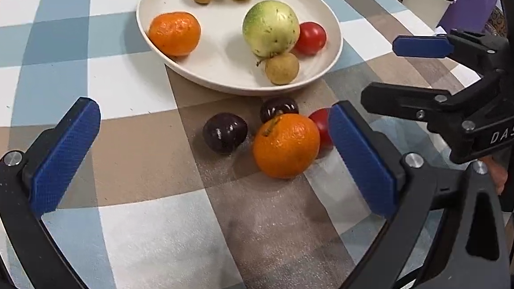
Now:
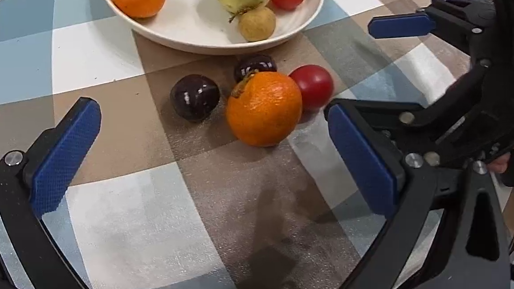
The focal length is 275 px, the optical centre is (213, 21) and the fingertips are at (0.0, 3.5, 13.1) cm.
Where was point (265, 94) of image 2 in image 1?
[289, 134]
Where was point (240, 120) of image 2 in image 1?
[266, 155]
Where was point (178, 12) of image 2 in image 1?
[209, 52]
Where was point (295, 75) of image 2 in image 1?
[314, 116]
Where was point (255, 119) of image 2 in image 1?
[280, 154]
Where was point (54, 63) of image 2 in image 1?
[89, 91]
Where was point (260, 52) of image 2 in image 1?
[284, 95]
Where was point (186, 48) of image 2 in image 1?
[217, 88]
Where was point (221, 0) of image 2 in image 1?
[251, 45]
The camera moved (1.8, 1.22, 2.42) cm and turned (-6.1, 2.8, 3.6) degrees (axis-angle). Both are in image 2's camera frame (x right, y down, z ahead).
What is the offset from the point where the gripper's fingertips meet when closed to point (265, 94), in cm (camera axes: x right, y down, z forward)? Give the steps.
In image 1: (289, 134)
Lens distortion: too large to triangulate
Depth by eye ≈ 17.1 cm
Right of the camera ≈ 3.3 cm
Down from the camera ≈ 4.7 cm
From the fingertips = (right, down, depth) - fingertips = (3.3, 4.7, 17.1) - (0.0, 3.5, 13.1) = (3.3, 1.2, 4.0) cm
Between the fingers? no
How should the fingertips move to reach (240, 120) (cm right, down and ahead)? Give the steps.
In image 1: (266, 155)
Lens distortion: too large to triangulate
Depth by eye ≈ 17.3 cm
Right of the camera ≈ 1.8 cm
Down from the camera ≈ 6.6 cm
From the fingertips = (right, down, depth) - fingertips = (1.8, 6.6, 17.3) - (0.0, 3.5, 13.1) = (1.8, 3.1, 4.2) cm
Between the fingers? no
